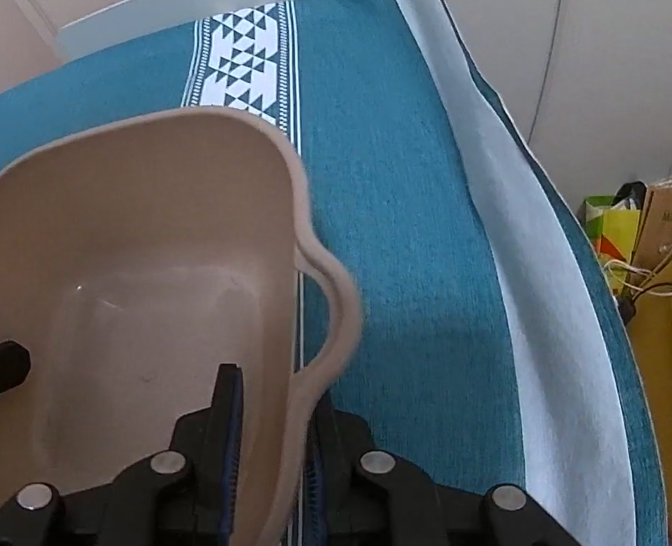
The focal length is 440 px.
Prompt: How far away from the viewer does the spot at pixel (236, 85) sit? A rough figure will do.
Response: 22 centimeters

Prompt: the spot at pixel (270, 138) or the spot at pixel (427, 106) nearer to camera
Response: the spot at pixel (270, 138)

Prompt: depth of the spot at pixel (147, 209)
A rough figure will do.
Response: 15 centimeters

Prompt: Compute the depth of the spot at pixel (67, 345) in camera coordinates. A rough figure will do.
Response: 16 centimeters

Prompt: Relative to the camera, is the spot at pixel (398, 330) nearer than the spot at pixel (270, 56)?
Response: yes

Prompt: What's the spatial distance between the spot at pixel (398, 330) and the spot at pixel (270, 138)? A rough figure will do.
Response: 8 centimeters

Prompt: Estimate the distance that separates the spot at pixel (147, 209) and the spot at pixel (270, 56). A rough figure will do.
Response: 13 centimeters

